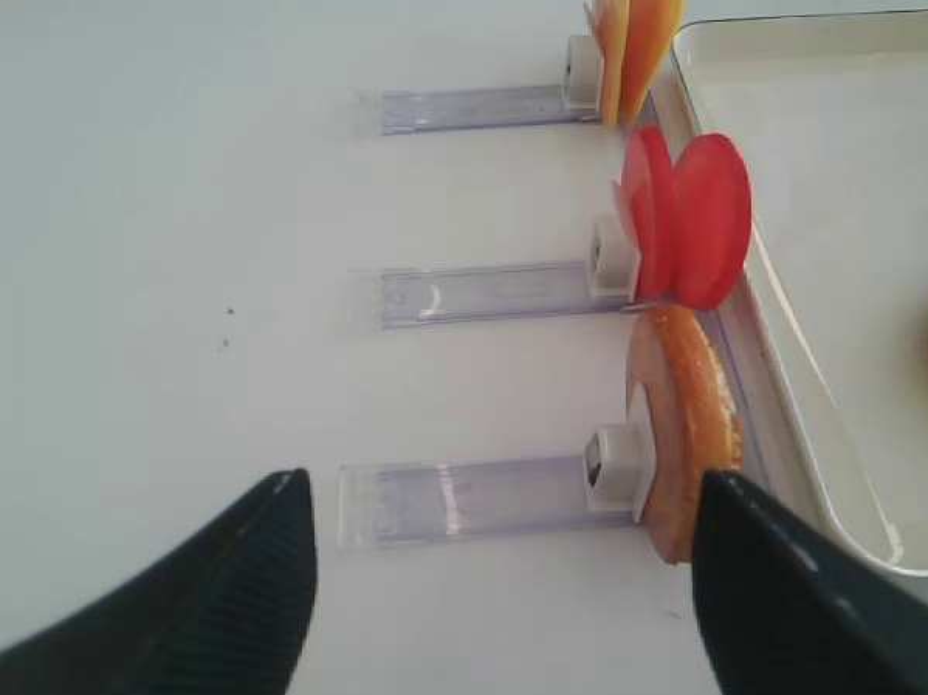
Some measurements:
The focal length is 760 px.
(1) Is it the tomato slices at pixel (690, 217) or the cheese at pixel (634, 36) that's closer to the gripper fingers?
Solution: the tomato slices
